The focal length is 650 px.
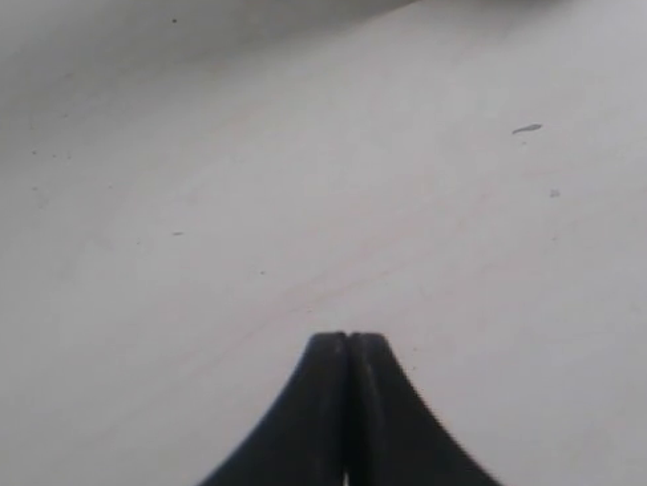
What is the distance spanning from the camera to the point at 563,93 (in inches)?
11.64

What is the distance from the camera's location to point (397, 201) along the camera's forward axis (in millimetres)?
292

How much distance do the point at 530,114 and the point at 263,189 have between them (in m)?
0.127

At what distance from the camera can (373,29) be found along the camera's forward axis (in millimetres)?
293

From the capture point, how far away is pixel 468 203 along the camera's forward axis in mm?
293

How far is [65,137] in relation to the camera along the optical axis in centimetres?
28.7

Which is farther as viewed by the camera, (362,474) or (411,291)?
(411,291)

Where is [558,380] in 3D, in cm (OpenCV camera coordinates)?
(10.5, 6.1, 29.3)

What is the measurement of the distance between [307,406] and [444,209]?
0.702 feet

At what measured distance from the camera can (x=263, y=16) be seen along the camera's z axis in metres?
0.291

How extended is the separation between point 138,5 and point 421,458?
0.871 feet

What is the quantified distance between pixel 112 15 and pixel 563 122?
0.209m

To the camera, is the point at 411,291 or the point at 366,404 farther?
the point at 411,291

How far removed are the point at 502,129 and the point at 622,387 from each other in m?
0.127

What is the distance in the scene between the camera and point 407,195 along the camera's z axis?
0.959ft

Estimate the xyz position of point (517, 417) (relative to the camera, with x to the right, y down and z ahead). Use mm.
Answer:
(86, 77, 292)

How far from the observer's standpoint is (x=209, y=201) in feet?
0.948

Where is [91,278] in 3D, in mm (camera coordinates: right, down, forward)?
(-99, 15, 287)

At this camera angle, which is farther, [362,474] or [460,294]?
[460,294]

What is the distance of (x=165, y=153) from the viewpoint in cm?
28.9

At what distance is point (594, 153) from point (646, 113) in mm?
31
